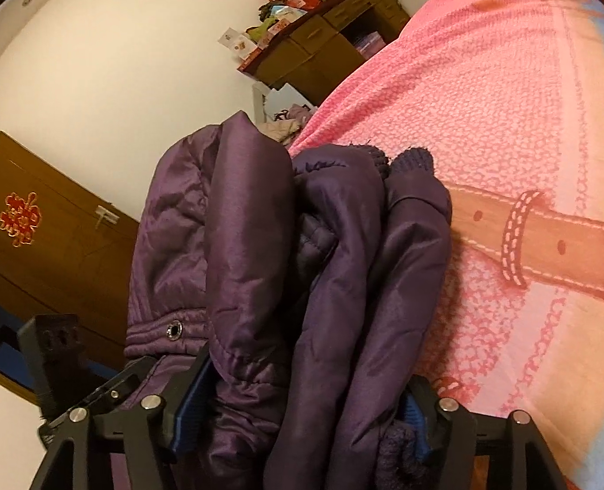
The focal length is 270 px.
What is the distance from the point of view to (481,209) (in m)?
0.138

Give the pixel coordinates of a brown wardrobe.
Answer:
(40,238)

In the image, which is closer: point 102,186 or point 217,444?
point 217,444

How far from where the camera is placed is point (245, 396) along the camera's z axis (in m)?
0.079

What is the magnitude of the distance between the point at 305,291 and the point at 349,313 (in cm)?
1.8

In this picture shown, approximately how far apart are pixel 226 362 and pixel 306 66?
4.770 ft

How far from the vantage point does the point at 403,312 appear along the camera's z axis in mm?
81

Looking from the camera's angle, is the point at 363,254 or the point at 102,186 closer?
the point at 363,254

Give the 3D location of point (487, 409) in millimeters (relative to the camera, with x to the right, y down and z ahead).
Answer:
(82, 69, 83)

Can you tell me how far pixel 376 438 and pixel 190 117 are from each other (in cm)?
171.1

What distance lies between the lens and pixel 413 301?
8.1 centimetres

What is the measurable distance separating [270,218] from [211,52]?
1.826 metres

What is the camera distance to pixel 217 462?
0.218ft

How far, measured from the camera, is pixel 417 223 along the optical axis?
85 millimetres

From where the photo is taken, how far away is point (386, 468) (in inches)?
2.46

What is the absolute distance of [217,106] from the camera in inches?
57.62

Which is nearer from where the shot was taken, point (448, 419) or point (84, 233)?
point (448, 419)

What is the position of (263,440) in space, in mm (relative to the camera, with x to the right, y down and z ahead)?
(-13, 65, 74)
